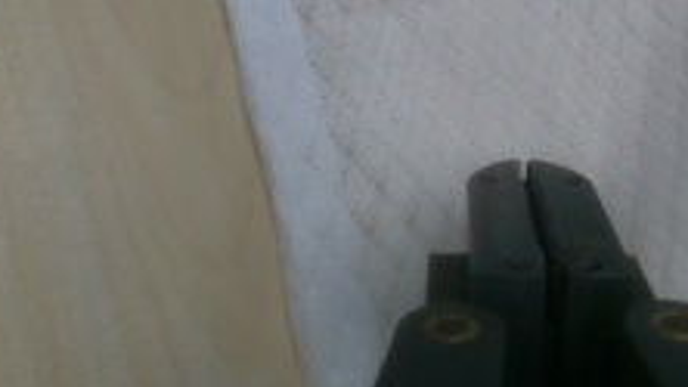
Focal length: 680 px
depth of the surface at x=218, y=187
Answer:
12.0 centimeters
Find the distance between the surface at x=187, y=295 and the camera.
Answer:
11.7 centimeters
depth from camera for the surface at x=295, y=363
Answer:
10.7 centimeters
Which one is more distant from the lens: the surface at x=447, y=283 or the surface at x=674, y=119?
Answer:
the surface at x=674, y=119
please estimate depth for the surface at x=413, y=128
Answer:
11.2 centimeters
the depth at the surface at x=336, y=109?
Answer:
12.3 centimeters
